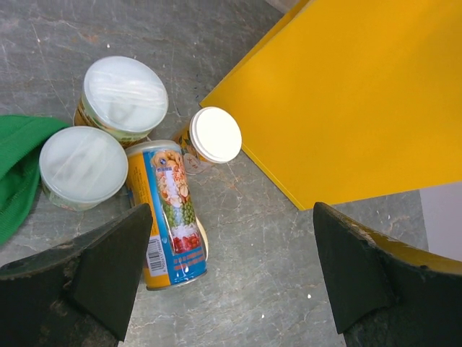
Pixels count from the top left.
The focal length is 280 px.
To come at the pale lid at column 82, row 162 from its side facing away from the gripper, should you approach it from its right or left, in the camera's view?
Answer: left
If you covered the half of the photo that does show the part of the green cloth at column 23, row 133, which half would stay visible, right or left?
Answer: right
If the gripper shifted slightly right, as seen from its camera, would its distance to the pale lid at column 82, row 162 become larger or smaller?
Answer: larger
